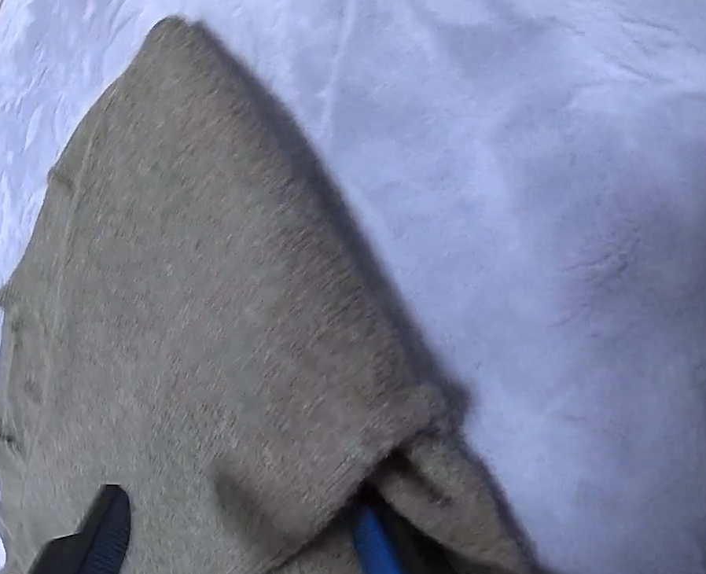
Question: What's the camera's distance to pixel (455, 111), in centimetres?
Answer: Roughly 9.4 cm.

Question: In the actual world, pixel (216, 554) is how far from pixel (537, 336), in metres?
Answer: Roughly 0.111 m.

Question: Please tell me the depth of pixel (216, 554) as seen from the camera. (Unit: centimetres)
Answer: Roughly 12.5 cm.

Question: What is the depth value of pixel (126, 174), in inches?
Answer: Roughly 5.8 in.

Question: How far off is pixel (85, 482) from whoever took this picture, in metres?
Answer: Roughly 0.176 m.

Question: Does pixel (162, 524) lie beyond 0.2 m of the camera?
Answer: No.

